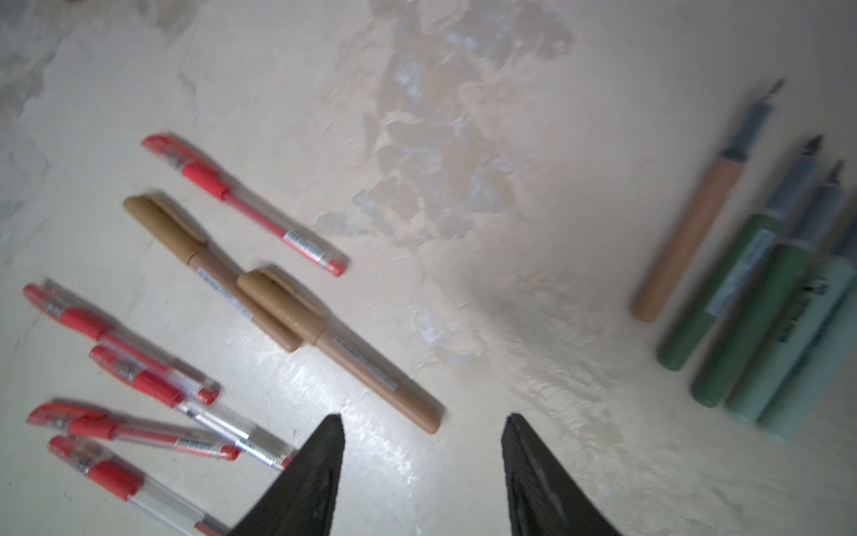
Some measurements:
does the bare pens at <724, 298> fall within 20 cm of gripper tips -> Yes.
